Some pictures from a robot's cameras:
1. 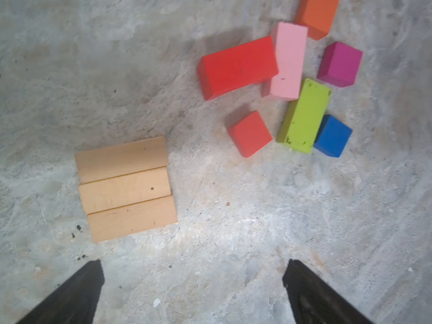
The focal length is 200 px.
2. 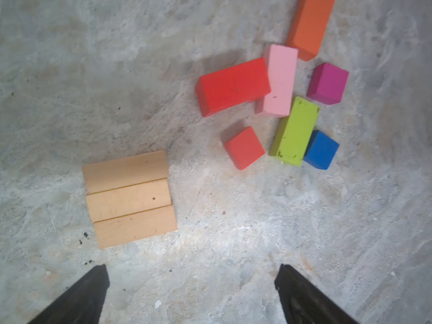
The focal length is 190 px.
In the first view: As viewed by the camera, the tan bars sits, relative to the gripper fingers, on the left.
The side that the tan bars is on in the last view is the left.
